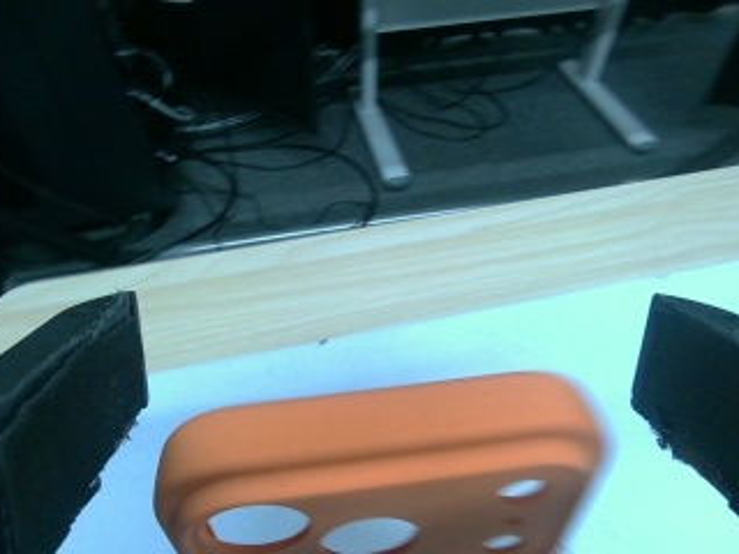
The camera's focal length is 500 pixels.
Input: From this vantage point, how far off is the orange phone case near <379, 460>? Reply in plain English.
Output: The orange phone case near <379, 460> sits about 0.08 meters away.
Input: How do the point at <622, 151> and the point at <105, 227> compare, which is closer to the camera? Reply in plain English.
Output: The point at <105, 227>, it seems.
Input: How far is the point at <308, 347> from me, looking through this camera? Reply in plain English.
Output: Roughly 0.27 meters from the viewpoint.
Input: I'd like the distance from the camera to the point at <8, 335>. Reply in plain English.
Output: 0.29 meters, roughly.
